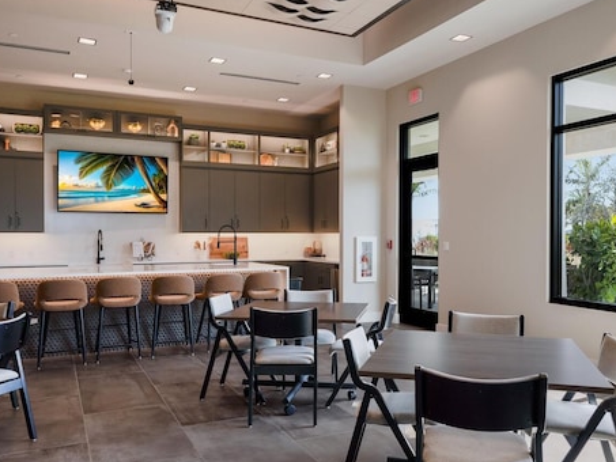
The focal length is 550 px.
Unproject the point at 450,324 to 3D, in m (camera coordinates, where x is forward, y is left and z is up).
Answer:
(3.75, -0.99, -0.65)

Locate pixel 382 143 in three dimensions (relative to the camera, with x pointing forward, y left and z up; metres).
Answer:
(8.37, -1.15, 1.35)

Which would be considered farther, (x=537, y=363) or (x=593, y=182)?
(x=593, y=182)

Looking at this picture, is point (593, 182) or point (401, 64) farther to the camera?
point (401, 64)

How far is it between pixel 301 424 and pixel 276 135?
6.81 m

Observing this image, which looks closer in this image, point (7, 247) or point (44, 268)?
point (44, 268)

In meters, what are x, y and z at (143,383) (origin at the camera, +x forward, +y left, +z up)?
(5.01, 1.49, -1.39)

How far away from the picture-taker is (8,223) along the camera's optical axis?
26.8ft

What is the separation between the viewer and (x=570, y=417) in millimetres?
2582

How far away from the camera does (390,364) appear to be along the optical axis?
2553 millimetres

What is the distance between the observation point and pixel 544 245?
18.7 feet

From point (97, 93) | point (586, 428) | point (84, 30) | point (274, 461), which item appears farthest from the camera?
point (97, 93)

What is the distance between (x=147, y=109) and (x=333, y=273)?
418cm

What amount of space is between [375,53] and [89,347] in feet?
16.1

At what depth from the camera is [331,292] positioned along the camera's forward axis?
16.5 ft

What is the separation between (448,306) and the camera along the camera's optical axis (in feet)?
23.4

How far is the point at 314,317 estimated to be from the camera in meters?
3.91

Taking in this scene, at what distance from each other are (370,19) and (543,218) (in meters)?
2.83

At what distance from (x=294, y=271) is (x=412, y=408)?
6.99m

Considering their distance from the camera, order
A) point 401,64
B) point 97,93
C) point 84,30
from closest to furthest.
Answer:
point 84,30 → point 401,64 → point 97,93

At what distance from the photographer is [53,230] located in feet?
28.3

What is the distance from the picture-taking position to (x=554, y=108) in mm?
5694

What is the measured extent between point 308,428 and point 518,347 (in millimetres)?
1630
